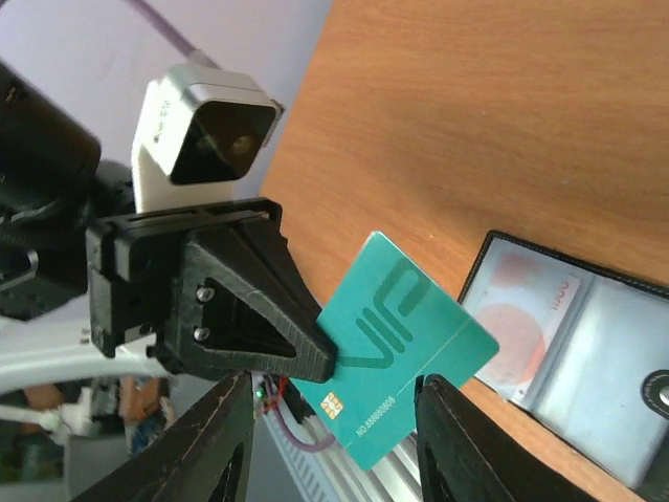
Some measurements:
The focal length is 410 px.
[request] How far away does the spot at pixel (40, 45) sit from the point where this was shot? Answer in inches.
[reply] Estimated at 20.1 in.
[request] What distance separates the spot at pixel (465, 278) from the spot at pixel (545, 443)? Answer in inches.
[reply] That's roughly 4.8 in.
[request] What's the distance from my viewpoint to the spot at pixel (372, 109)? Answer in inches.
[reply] About 18.3 in.
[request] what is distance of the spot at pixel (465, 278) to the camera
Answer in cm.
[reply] Its depth is about 32.2 cm.
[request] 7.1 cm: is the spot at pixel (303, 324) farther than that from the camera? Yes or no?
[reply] Yes
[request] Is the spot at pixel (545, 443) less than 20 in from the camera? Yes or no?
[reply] Yes
